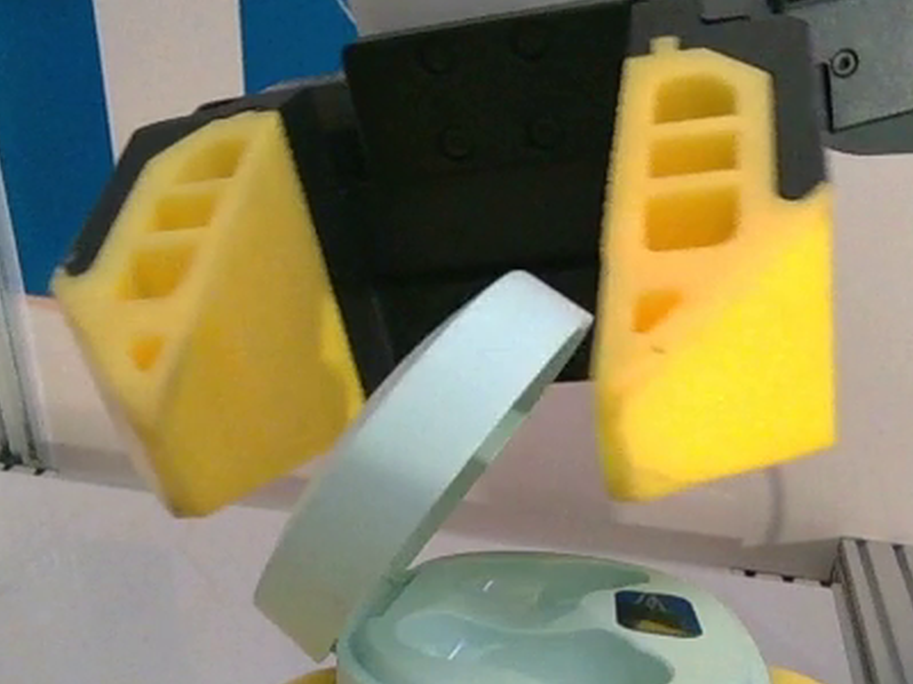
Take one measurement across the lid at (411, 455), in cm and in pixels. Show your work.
Physical size ≈ 3.9 cm
Edge pixels: (277, 624), (545, 287)
Apparent size = √((545 − 277)² + (624 − 287)²) = 431 px
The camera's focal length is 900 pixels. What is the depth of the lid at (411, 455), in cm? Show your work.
Distance = focal length × physical size ÷ apparent size = 900 × 3.9 ÷ 431 = 8.1 cm
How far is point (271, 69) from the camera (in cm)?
64.8
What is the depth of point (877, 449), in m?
0.703
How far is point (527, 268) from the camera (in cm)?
16.6
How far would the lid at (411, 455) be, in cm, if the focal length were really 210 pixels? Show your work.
Distance = focal length × physical size ÷ apparent size = 210 × 3.9 ÷ 431 = 1.9 cm
